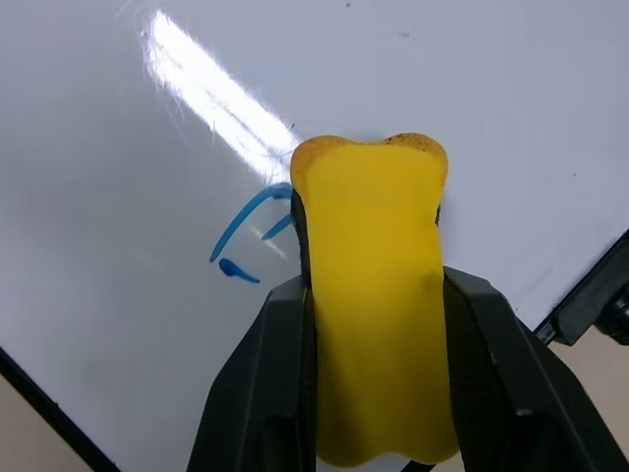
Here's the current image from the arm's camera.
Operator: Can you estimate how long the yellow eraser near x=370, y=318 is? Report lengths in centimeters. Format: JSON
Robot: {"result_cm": 6.4}
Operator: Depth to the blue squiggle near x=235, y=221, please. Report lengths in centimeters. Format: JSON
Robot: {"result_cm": 11.8}
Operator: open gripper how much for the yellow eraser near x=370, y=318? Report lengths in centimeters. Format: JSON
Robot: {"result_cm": 2.6}
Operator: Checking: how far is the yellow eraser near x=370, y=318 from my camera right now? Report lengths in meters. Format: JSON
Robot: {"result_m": 0.090}
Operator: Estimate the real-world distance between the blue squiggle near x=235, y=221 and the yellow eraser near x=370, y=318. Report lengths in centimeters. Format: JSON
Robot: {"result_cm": 4.8}
